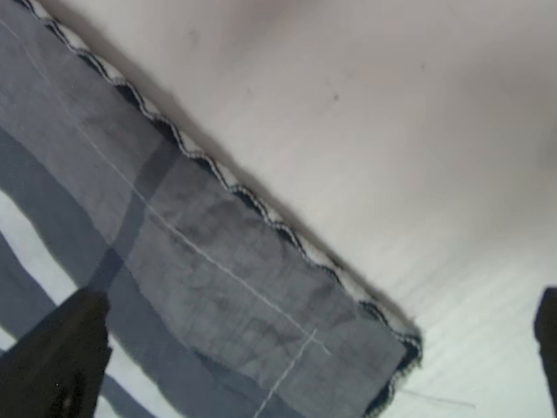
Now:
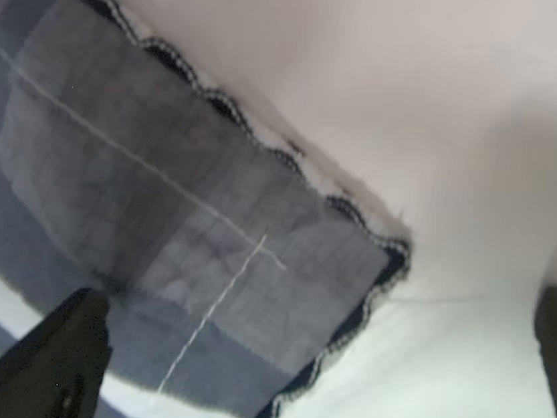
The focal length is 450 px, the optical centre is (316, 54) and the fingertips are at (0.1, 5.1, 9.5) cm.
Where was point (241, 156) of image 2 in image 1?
[298, 269]
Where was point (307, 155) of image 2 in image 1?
[345, 269]
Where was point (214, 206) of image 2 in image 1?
[279, 306]
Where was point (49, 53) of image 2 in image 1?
[171, 198]
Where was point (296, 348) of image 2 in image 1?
[340, 417]
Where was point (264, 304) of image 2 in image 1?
[315, 381]
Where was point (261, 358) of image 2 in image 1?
out of view
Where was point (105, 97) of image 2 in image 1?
[205, 227]
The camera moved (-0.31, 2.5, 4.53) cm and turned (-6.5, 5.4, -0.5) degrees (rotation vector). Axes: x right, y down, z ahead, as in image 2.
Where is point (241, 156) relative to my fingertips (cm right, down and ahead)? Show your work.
In image 1: (298, 269)
Lens distortion: small, but non-square pixels can throw off triangulation
Estimated depth ≈ 9.9 cm
Right of the camera = (x − centre x) × depth / focal length = (241 − 316) × 9.9 / 450 = -1.6 cm
Down from the camera = (y − centre y) × depth / focal length = (156 − 54) × 9.9 / 450 = 2.2 cm
Offset = (right, down, depth) − fingertips = (-1.6, 2.2, 9.9) − (0.1, 5.1, 9.5) = (-1.7, -2.9, 0.4) cm
If I closed now, would that point be between the fingertips? no
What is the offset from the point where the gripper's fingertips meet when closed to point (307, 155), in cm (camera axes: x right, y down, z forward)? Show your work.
In image 1: (345, 269)
Lens distortion: small, but non-square pixels can throw off triangulation
Estimated depth ≈ 9.7 cm
Right of the camera ≈ -0.2 cm
Down from the camera ≈ 2.0 cm
Offset = (right, down, depth) − fingertips = (-0.2, 2.0, 9.7) − (0.1, 5.1, 9.5) = (-0.3, -3.1, 0.2) cm
If I closed now, would that point be between the fingertips? no
